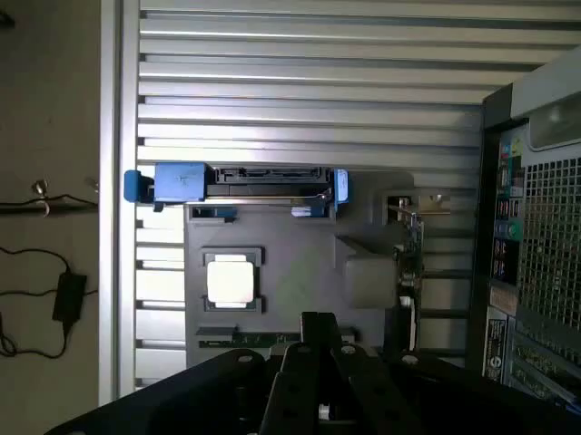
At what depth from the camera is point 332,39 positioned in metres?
0.34

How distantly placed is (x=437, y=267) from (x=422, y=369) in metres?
0.27

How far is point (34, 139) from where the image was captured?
1221mm

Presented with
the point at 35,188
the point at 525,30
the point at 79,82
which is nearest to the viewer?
the point at 525,30

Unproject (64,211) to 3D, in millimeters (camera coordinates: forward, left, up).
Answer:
(573, 364, 16)

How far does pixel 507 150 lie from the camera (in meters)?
0.30

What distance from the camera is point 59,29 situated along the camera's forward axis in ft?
3.95

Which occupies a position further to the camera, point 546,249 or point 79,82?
point 79,82

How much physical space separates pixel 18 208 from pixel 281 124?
15.28 inches

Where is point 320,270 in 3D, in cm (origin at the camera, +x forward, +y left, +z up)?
(33.6, -2.8, -4.6)

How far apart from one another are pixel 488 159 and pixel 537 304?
0.13 meters

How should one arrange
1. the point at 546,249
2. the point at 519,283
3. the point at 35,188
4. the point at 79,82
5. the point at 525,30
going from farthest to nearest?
the point at 79,82 > the point at 35,188 > the point at 525,30 > the point at 519,283 > the point at 546,249

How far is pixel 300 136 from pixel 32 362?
4.691 ft

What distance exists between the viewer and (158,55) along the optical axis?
1.129 feet

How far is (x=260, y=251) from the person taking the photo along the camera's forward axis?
327 millimetres

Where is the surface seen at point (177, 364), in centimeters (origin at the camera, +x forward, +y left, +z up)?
(35.2, 11.1, -14.2)

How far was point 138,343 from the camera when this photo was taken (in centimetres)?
35.5

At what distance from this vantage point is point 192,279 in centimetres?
34.0

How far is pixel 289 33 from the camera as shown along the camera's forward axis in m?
0.34

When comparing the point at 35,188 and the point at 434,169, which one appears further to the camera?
the point at 35,188

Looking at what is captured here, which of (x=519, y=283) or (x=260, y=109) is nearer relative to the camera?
(x=519, y=283)

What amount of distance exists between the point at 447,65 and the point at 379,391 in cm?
34.0

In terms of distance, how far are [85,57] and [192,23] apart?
3.654 feet
